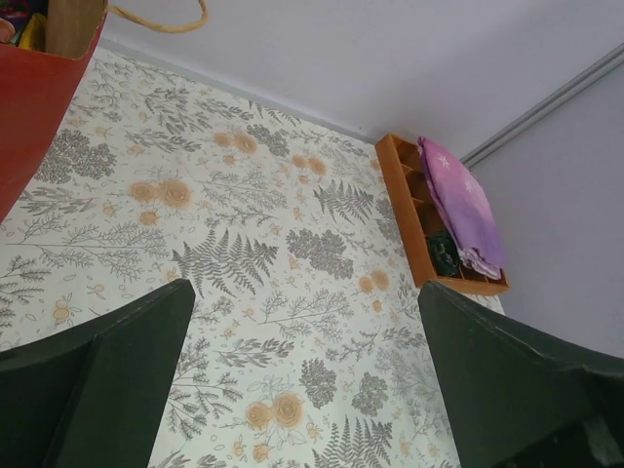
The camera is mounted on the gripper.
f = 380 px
Measured from the camera, the surface at (200, 53) sits behind the surface at (64, 137) by 17.5 cm.
Behind the surface at (26, 316), at a greater camera distance, sits the surface at (543, 91), by 50.5 cm.
The Euclidean distance from the surface at (84, 231) to the surface at (543, 91) measures 95.6 cm.
The estimated depth of the surface at (84, 231) from the camera is 41.9 cm.
The z-distance from the camera to the surface at (540, 151) is 90.3 cm.
Relative to the camera, the surface at (332, 261) sits at a depth of 61.9 cm.
